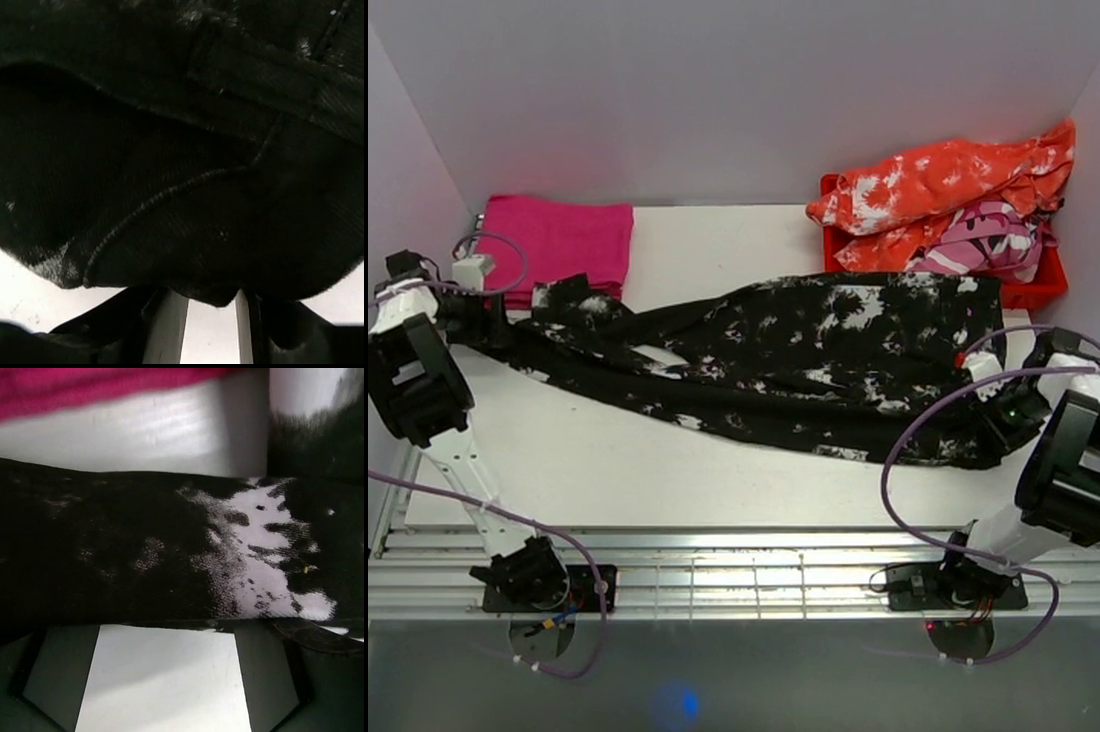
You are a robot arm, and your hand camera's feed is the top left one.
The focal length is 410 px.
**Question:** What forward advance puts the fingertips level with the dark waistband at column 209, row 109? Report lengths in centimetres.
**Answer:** 0.6

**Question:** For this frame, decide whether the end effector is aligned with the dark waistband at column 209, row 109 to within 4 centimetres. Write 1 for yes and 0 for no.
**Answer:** 0

